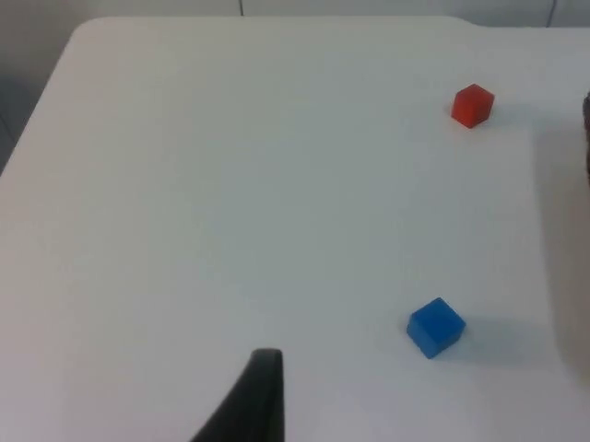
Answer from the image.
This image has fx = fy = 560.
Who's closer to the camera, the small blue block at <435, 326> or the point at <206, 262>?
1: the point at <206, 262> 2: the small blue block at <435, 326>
2
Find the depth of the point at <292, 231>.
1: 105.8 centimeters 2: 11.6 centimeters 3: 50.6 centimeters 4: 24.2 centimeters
3
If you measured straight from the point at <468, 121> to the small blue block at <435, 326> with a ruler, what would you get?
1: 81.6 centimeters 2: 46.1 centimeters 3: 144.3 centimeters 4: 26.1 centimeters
4
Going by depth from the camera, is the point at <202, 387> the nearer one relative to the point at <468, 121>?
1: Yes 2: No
1
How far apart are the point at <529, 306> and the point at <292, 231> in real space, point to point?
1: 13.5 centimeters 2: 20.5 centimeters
2
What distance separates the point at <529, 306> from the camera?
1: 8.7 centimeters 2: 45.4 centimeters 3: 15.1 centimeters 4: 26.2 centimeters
2
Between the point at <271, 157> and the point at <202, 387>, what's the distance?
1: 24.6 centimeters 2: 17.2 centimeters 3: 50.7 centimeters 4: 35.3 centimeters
1
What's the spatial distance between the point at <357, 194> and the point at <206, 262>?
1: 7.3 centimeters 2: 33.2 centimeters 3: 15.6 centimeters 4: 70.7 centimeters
3
